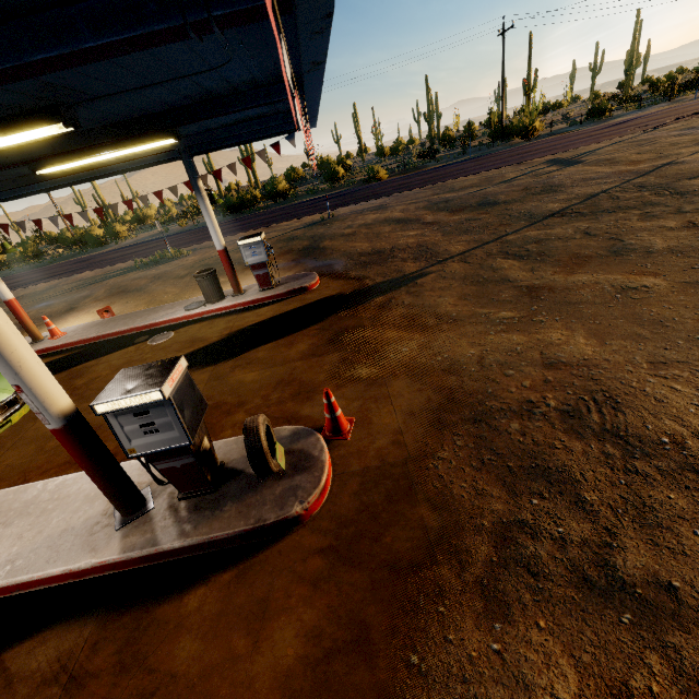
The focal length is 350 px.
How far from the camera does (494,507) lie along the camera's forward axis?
11.2 feet

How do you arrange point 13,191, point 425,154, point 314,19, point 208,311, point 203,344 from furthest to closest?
point 425,154
point 13,191
point 208,311
point 203,344
point 314,19

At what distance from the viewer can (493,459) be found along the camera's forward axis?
390 centimetres

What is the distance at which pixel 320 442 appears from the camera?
437 cm

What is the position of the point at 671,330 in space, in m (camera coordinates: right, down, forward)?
(4.73, -0.28, 5.14)

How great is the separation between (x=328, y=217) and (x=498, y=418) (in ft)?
51.5

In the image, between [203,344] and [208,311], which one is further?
[208,311]

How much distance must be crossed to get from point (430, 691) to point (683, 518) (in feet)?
8.24

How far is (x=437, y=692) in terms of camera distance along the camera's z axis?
240 cm

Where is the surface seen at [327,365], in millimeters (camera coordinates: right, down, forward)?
(-410, 290, 6406)

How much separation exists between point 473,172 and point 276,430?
2043 centimetres

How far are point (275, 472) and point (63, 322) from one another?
12857 millimetres

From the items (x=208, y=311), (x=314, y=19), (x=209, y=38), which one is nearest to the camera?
(x=314, y=19)

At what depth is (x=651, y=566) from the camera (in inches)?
106

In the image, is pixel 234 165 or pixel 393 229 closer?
pixel 234 165

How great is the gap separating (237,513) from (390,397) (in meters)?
2.54

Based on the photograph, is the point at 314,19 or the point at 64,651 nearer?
the point at 314,19

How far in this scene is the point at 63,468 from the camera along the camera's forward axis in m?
5.39

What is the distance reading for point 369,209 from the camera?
17531 millimetres

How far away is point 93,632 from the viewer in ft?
10.4

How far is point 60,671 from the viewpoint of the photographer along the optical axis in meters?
2.95

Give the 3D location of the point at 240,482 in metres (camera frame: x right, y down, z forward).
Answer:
(-1.27, 1.55, 4.08)

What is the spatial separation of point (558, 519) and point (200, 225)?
31.3 metres
